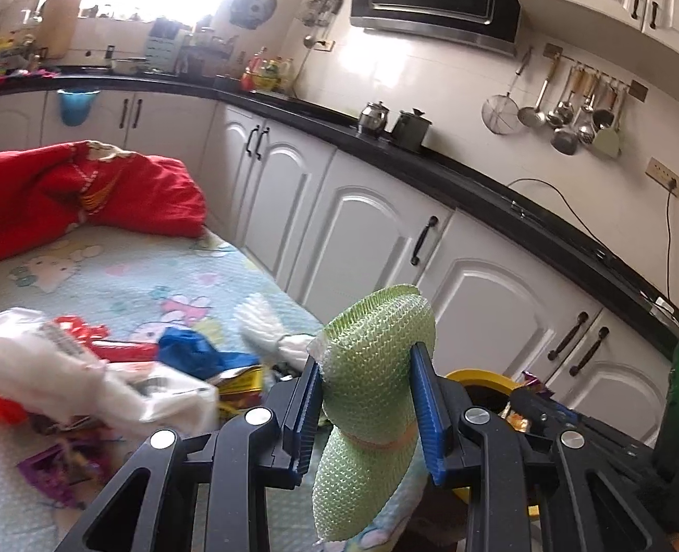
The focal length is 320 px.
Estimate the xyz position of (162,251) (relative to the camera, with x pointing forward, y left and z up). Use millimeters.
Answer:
(382, 237, 33)

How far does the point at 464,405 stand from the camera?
8.1 centimetres

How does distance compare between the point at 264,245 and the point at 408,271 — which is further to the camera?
the point at 264,245

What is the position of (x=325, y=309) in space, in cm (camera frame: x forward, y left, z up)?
(99.2, 4.4, -10.4)

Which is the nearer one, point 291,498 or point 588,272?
point 291,498

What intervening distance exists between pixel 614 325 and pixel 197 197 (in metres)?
0.791

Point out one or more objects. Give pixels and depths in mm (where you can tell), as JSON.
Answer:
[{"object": "green foam net sleeve", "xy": [371, 365]}, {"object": "patterned mat", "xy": [103, 272], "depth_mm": 301}, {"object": "white foam net", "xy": [270, 324]}, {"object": "red blanket", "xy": [62, 193]}, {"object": "black countertop", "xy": [416, 151]}]

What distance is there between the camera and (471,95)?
1.071 metres

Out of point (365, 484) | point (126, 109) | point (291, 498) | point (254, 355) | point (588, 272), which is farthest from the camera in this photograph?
point (126, 109)

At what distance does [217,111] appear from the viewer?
1.289 meters

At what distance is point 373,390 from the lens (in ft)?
0.357

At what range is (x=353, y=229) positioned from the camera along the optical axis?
0.868 m

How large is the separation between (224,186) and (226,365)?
4.012 feet

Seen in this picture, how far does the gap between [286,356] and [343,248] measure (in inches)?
25.54

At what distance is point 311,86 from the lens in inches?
64.28

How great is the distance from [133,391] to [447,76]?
1447 millimetres

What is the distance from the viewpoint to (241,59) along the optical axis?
157.4 centimetres

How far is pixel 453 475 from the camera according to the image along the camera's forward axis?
6.0cm
